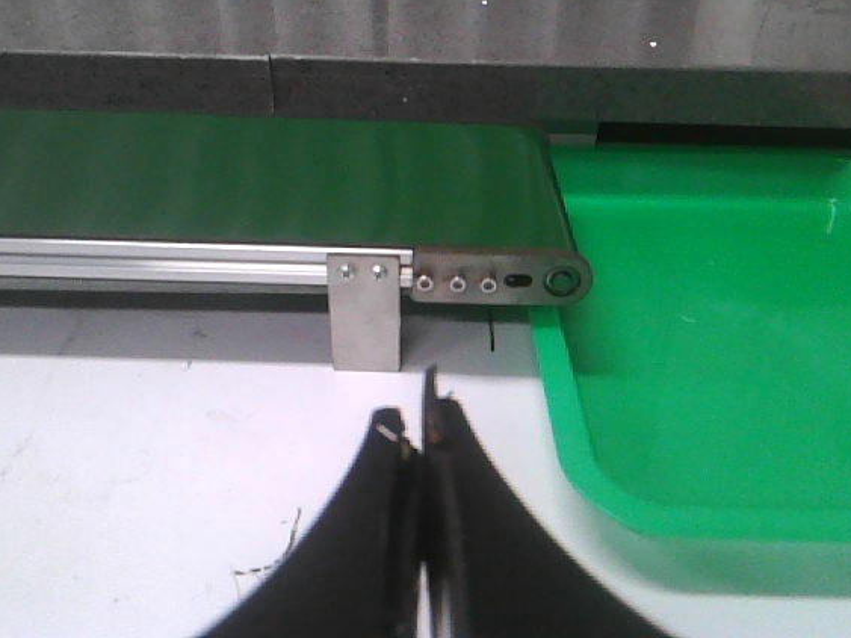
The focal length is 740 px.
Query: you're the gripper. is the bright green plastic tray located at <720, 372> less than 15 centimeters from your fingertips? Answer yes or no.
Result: no
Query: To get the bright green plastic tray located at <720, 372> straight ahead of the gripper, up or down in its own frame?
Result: down
